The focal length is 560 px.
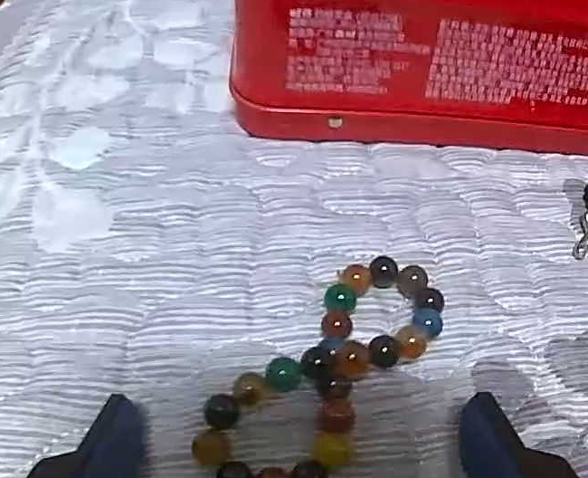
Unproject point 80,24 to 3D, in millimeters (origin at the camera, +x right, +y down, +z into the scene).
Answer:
(-99, -100, 233)

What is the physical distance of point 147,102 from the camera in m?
0.194

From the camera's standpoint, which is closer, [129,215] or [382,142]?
[129,215]

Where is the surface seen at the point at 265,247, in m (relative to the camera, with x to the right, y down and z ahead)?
(-0.008, 0.002, 0.154)

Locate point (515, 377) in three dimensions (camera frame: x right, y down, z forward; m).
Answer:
(0.056, 0.035, 0.130)

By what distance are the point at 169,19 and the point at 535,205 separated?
0.578 ft

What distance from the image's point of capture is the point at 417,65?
0.529ft

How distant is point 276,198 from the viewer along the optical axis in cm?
16.6

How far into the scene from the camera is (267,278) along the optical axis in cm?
14.7

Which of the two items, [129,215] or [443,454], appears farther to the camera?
[129,215]

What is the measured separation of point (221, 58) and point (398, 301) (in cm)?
12.8

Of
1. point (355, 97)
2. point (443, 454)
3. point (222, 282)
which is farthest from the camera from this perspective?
point (355, 97)

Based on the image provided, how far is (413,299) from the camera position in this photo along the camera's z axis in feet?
0.464

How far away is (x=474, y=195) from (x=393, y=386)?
0.245 ft

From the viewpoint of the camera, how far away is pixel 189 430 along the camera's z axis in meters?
0.118

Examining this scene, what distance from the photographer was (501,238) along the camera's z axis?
0.161 meters

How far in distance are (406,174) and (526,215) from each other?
1.63 inches

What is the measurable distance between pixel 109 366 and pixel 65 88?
124 millimetres

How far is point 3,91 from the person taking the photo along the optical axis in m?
0.198

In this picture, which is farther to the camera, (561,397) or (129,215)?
(129,215)

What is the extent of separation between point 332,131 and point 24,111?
11.5cm

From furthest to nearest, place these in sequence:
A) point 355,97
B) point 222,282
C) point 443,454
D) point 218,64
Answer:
point 218,64 → point 355,97 → point 222,282 → point 443,454

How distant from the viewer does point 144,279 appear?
0.473 feet
